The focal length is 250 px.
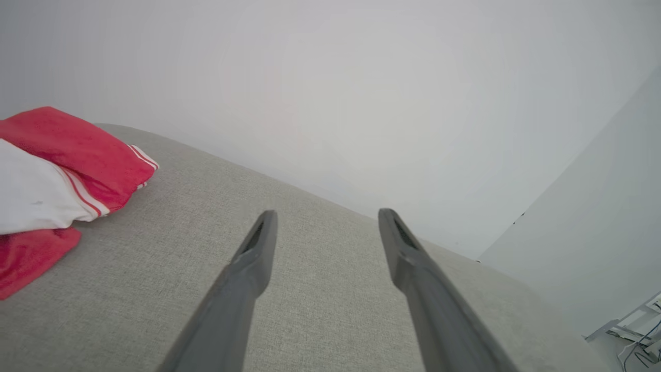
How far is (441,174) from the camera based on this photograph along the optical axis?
2.121 ft

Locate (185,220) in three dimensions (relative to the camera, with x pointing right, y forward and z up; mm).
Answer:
(-164, 285, -47)

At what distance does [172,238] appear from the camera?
259 millimetres

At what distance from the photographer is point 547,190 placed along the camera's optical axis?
2.168ft

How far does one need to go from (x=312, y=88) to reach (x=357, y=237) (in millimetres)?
321

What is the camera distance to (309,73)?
0.504m

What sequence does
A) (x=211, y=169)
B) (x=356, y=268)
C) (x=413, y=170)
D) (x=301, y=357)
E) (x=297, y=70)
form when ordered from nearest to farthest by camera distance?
(x=301, y=357)
(x=356, y=268)
(x=211, y=169)
(x=297, y=70)
(x=413, y=170)

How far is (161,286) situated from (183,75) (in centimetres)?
42.6

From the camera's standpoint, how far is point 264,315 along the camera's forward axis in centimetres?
22.9

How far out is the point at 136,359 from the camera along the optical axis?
0.561 ft

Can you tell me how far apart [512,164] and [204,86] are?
0.756 metres

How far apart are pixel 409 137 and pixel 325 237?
0.361 m

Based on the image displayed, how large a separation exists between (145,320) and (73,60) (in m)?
0.554

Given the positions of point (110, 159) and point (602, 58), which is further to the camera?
point (602, 58)

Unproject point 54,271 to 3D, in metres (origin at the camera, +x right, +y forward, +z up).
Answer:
(-0.224, 0.192, -0.075)

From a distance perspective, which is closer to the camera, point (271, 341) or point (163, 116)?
point (271, 341)

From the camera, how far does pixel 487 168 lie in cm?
64.8

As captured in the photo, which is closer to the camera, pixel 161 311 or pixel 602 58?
pixel 161 311

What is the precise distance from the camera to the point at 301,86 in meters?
0.515

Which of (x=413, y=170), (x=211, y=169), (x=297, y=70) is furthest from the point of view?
(x=413, y=170)

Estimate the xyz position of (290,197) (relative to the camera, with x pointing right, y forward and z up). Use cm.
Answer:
(-6.1, 39.7, -2.8)

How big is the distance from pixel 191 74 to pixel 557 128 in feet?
2.792

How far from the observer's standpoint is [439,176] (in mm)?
649
